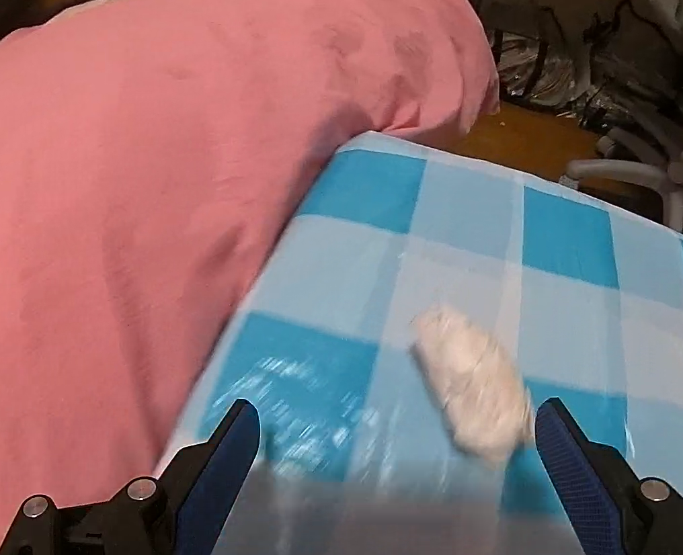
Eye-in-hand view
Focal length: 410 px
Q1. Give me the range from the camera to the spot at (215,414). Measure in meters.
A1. 0.139

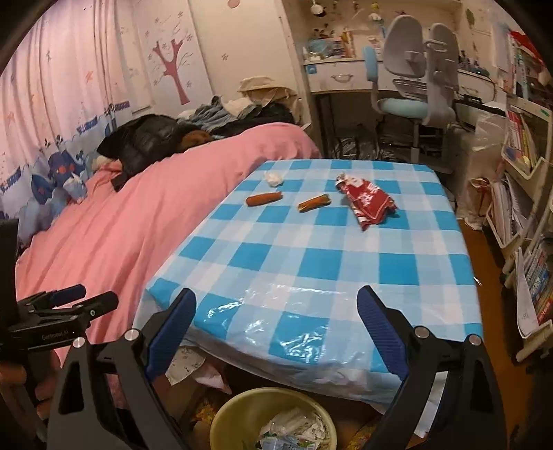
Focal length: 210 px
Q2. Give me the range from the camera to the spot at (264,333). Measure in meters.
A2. 0.216

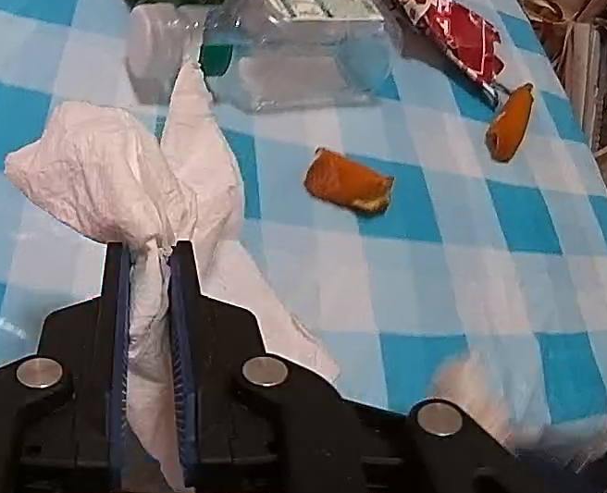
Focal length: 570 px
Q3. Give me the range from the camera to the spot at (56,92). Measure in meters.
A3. 0.261

